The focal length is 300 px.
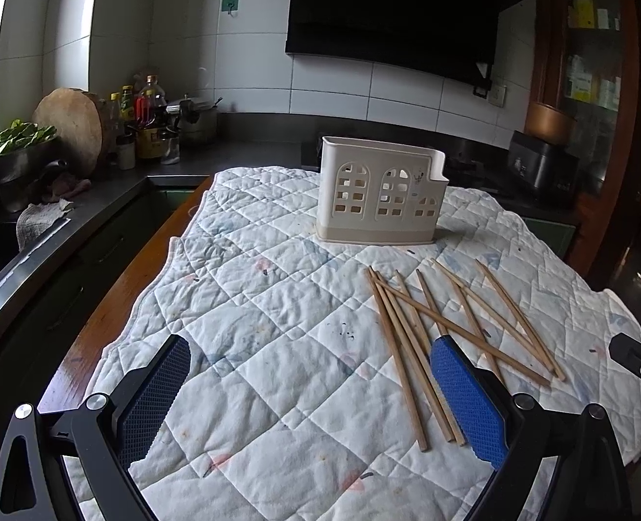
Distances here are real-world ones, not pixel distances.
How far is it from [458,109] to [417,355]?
130.8cm

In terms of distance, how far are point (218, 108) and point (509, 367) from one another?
51.70 inches

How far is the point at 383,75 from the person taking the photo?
1081 mm

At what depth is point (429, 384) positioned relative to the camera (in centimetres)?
23.8

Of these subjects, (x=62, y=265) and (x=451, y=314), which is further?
(x=62, y=265)

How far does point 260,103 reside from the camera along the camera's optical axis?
112.9cm

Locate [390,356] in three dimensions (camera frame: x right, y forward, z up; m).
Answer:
(0.066, 0.269, -0.091)

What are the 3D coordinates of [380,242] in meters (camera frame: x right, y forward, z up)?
(0.091, 0.452, 0.027)

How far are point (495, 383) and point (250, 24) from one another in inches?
53.45

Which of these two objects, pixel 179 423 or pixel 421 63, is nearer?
pixel 179 423

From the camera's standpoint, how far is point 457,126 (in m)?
1.207

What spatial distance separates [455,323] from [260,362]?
0.206 metres

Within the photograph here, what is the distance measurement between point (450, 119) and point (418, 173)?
1.054m

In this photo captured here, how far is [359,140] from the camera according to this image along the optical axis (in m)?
0.425

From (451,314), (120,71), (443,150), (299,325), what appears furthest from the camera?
(443,150)

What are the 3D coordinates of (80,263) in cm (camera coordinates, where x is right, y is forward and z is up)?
(-48.0, 46.3, -1.0)

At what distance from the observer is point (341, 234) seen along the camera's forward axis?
1.443 feet

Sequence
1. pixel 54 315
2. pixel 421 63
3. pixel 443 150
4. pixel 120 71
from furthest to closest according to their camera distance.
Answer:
pixel 443 150 > pixel 421 63 > pixel 120 71 > pixel 54 315

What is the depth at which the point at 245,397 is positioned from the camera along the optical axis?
21.8 cm

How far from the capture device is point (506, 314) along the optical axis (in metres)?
0.331

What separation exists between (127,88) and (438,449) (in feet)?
3.910

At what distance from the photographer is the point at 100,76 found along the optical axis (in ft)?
2.200

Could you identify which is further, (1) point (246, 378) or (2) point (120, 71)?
(2) point (120, 71)
